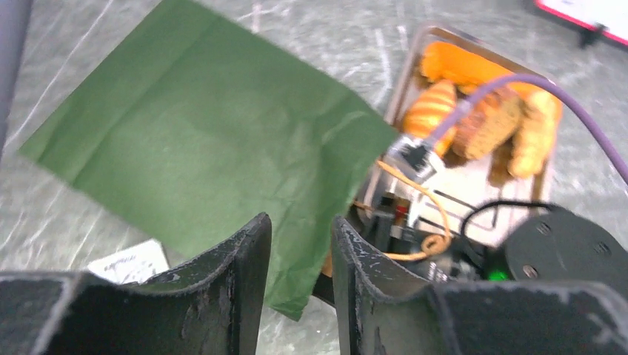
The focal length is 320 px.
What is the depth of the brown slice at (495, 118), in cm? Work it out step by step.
Actual span ≈ 10.6 cm
Edges: (458, 154), (518, 96)
Apparent span = √((518 - 458)² + (154 - 96)²) = 83 px
Distance from the camera = focal length · actual span / apparent span = 320 · 10.6 / 83 = 40.9 cm
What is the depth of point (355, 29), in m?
0.47
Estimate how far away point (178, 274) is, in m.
0.08
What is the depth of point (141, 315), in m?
0.04
